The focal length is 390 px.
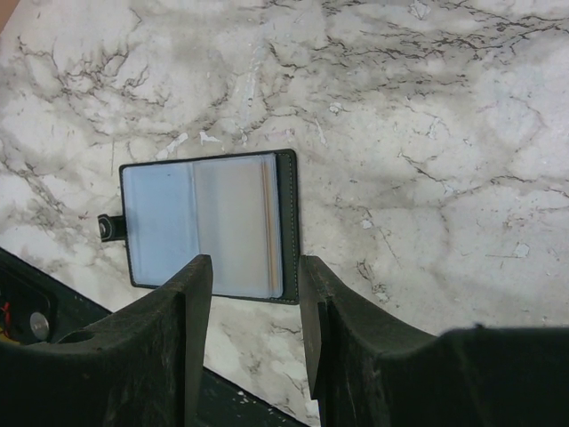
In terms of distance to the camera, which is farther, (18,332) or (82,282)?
(18,332)

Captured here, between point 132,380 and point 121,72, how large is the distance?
1.006ft

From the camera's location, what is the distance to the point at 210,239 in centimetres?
28.5

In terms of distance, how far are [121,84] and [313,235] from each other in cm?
20.3

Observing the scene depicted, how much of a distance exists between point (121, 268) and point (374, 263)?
22.2 cm

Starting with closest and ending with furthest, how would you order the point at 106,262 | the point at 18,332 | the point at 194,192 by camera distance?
1. the point at 194,192
2. the point at 106,262
3. the point at 18,332

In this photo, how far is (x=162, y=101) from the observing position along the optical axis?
0.969 feet

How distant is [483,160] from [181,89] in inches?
8.25

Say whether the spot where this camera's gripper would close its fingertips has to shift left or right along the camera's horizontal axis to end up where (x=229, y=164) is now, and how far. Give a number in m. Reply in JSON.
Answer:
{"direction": "left", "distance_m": 0.027}

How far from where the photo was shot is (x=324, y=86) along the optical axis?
0.240m

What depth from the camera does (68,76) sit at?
0.338m

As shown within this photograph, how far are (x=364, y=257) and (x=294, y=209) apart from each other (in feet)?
0.177

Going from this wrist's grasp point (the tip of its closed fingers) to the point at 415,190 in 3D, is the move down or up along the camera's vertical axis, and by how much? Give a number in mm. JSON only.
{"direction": "up", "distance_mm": 32}

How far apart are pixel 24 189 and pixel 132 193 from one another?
154mm

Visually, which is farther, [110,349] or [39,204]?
[39,204]

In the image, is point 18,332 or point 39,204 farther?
point 18,332

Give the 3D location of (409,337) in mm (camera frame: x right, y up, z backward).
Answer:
(23, -23, -71)

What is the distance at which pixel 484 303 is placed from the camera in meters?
0.215

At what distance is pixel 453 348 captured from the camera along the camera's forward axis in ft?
0.118

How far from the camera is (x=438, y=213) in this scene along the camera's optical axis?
220 millimetres

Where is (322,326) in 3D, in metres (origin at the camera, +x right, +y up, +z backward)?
(0.009, -0.027, -0.093)

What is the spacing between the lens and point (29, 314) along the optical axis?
0.392m

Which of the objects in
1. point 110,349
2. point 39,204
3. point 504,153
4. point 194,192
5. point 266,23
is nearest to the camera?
point 110,349

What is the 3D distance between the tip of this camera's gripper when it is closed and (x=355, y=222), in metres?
0.108

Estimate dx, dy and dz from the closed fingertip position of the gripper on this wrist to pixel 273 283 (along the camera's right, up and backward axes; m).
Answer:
(0.003, -0.029, -0.117)

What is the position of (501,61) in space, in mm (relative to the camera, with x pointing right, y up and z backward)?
(112, 78, -200)

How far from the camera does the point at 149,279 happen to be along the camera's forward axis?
0.319 metres
